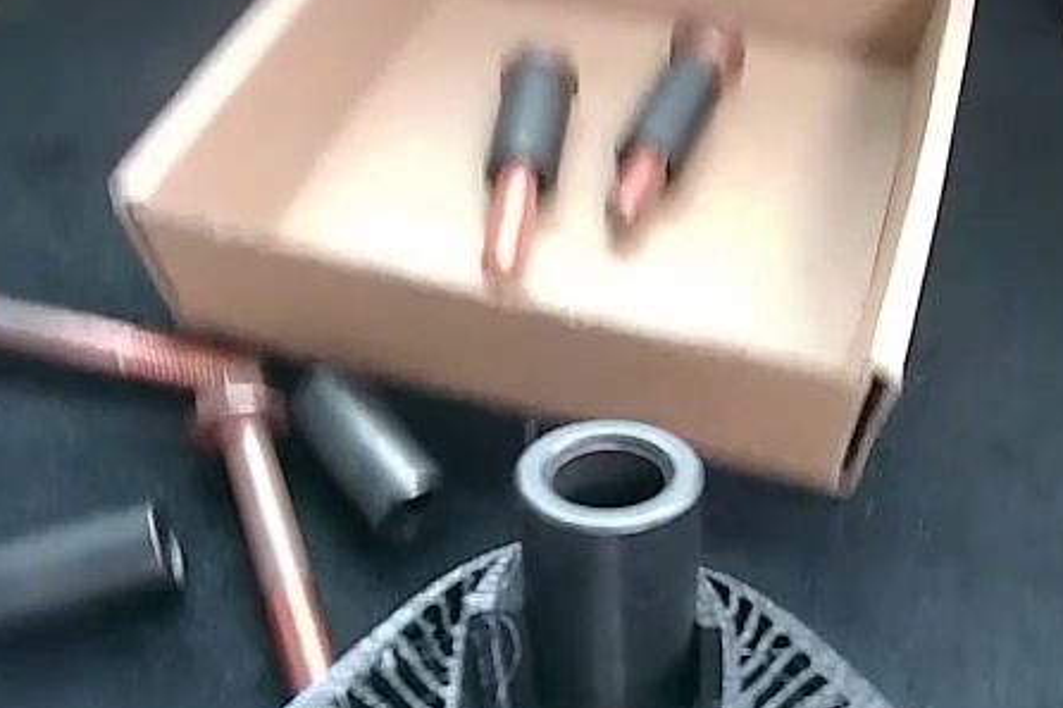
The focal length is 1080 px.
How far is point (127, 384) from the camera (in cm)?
24.6
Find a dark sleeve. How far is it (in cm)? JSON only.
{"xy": [608, 556], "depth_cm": 10.6}
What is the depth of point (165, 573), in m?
0.20
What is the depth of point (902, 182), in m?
0.24
